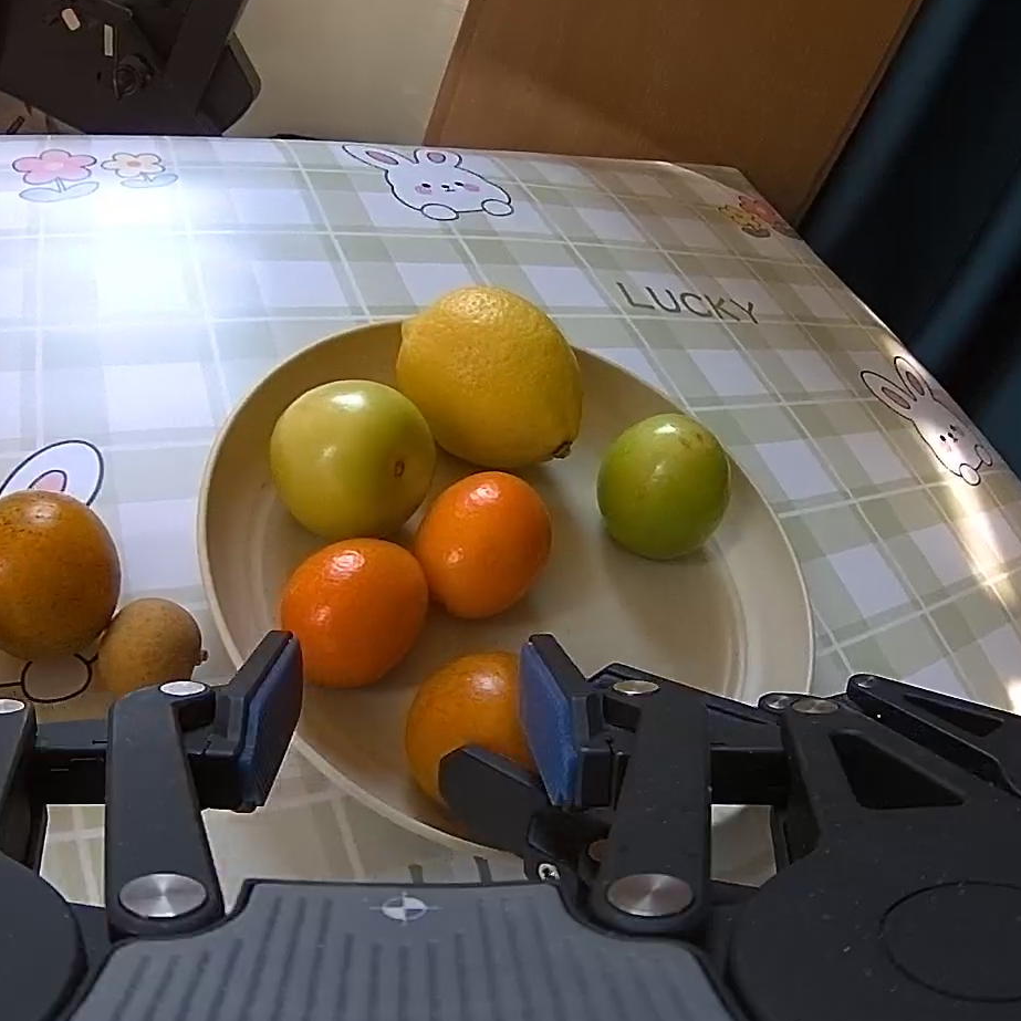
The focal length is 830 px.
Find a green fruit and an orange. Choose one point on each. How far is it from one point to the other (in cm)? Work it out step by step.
Green fruit: at (665, 470), depth ≈ 24.9 cm
Orange: at (357, 600), depth ≈ 20.0 cm
Difference in the image plane ≈ 9.7 cm
Depth difference = 24.9 − 20.0 = 4.9 cm
Distance = √(difference in the image plane² + depth difference²) = √(9.7² + 4.9²) = 10.9 cm
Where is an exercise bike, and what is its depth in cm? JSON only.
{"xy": [112, 51], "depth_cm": 82.0}
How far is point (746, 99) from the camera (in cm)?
54.8
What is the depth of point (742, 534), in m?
0.276
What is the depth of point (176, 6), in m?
0.857
